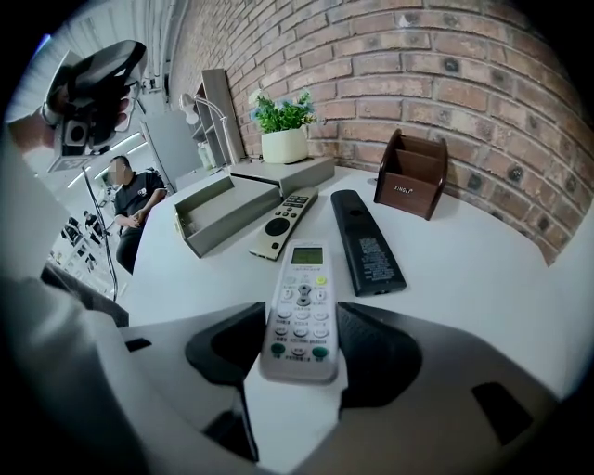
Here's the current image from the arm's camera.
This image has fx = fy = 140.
the beige remote at column 283, row 224 depth from viewpoint	19 centimeters
the white remote control at column 302, row 311 distance from viewpoint	9 centimeters
the black remote distance from lens	14 centimeters
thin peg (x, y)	not found
less depth (the spot at column 411, row 204 vs the potted plant)	the spot at column 411, row 204
